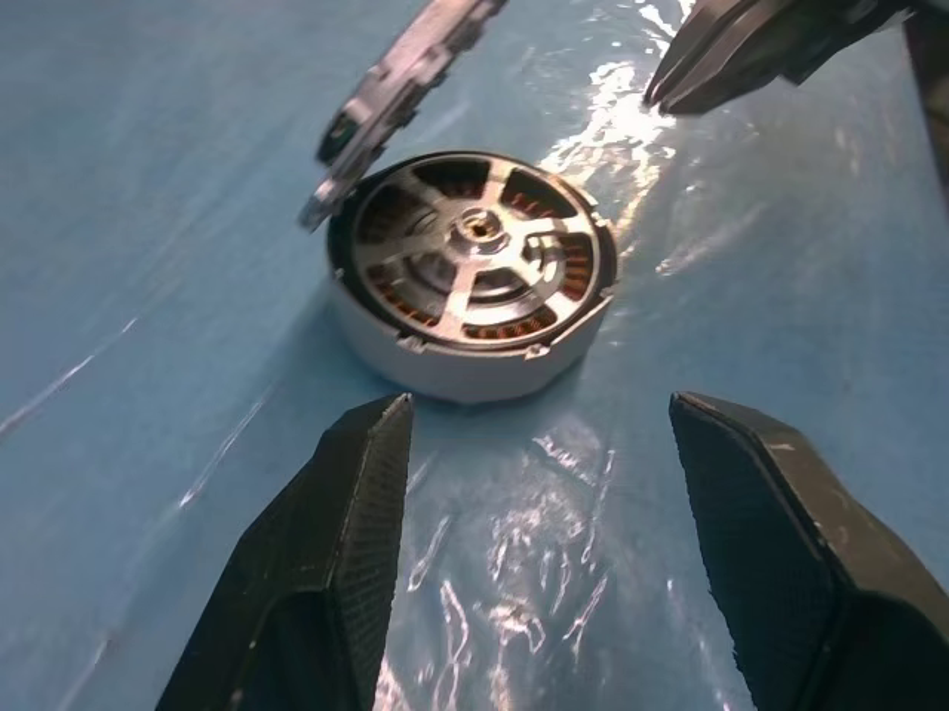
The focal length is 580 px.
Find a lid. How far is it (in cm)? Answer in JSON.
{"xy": [402, 89], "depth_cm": 13.1}
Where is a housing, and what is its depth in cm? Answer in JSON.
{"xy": [472, 357], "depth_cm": 16.4}
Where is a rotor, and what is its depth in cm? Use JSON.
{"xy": [475, 267], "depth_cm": 17.7}
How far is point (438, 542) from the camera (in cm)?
16.2
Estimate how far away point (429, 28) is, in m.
0.132
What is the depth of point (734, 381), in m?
0.209
